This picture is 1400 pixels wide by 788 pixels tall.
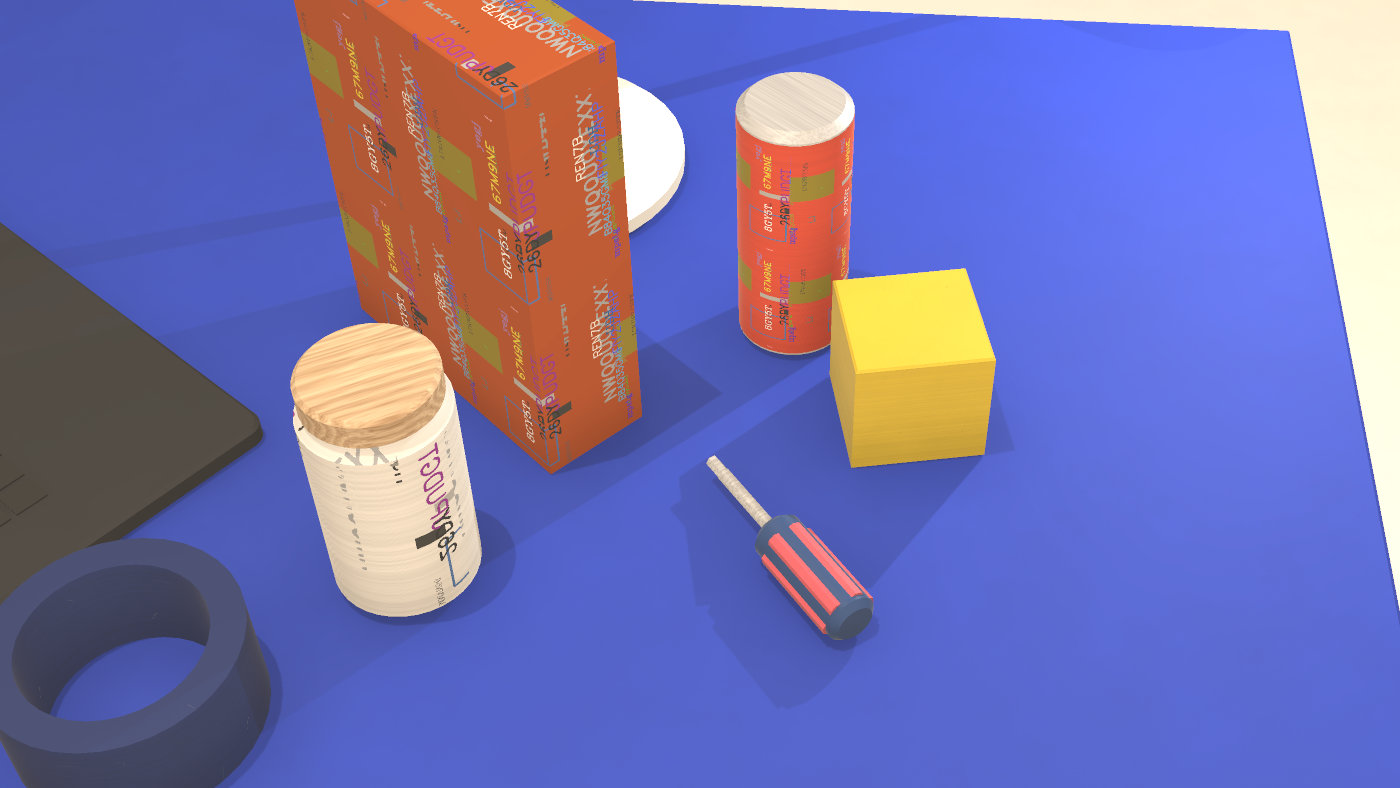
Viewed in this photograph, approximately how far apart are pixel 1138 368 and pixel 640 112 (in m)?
0.310

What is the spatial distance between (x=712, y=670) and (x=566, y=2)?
51.5cm

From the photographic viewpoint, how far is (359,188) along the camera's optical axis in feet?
2.680

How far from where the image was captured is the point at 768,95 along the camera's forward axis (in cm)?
78.8

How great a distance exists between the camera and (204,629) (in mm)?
734

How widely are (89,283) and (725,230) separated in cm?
33.1

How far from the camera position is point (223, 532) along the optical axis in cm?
79.1

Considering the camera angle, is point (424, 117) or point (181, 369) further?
point (181, 369)

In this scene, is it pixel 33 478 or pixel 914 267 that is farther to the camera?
pixel 914 267

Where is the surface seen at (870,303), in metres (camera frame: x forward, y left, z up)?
(0.795, -0.077, 0.041)

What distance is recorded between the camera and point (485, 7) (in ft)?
2.316

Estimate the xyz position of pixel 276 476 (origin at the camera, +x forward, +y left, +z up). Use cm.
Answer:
(81.5, 19.5, -3.8)

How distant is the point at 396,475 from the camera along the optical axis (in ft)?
2.257

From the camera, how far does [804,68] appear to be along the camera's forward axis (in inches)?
40.72

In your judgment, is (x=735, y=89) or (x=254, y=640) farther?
(x=735, y=89)

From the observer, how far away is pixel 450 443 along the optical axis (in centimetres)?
70.3

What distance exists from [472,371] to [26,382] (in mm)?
218
